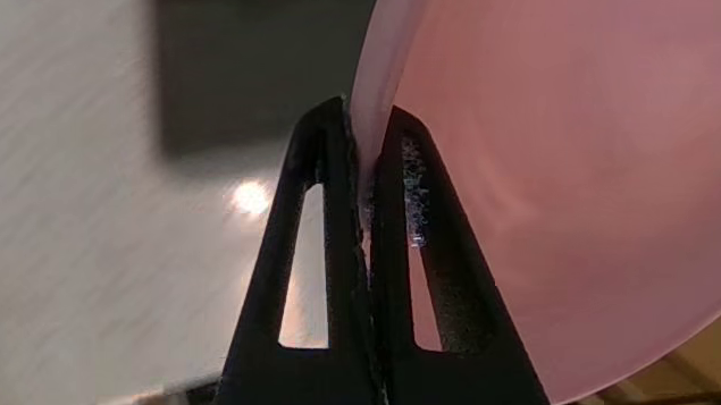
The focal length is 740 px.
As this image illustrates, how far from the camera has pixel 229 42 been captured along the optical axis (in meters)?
0.268

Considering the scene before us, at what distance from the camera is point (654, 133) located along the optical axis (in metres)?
0.221

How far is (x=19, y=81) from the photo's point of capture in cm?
23.2

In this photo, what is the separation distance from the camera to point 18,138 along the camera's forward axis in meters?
0.240

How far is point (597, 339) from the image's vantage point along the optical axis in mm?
209

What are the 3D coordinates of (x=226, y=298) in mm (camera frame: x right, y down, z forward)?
(-58, 42, 317)

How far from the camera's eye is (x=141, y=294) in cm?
29.5

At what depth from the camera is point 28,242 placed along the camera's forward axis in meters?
0.259

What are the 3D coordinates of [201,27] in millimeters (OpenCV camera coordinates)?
(-57, -63, 259)

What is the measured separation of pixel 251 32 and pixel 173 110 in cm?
4.1

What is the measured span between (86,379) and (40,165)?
9.9cm

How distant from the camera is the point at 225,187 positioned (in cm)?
29.4

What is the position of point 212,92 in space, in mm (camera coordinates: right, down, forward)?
(-56, -42, 273)

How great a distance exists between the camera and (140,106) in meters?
0.260

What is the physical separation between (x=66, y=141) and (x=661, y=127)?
0.629 feet
